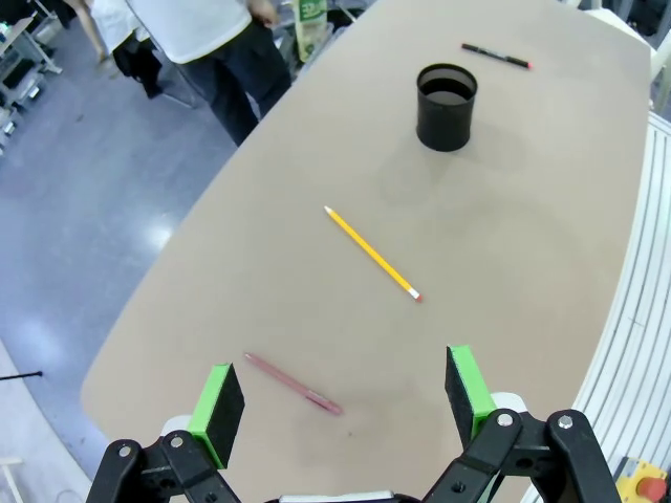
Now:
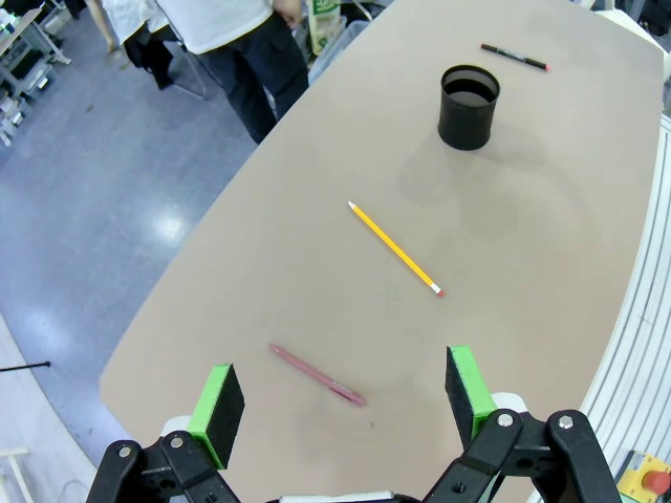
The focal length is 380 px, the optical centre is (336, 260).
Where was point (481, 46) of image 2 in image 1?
[462, 46]
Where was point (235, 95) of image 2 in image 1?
[218, 104]
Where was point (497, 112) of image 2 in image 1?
[476, 111]
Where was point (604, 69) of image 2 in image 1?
[589, 66]
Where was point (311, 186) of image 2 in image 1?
[288, 191]
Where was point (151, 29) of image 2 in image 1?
[139, 38]
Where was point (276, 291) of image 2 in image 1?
[251, 299]
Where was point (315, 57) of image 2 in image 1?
[302, 64]
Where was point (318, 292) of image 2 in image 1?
[293, 300]
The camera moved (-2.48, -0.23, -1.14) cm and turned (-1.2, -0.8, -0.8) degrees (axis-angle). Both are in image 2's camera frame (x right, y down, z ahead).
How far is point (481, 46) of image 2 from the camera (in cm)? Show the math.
Match in image 1: (462, 46)
Lens distortion: too large to triangulate
Depth by eye ≈ 59.5 cm
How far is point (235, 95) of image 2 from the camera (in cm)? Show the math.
Match in image 1: (218, 104)
Lens distortion: too large to triangulate
Depth by eye ≈ 128.1 cm
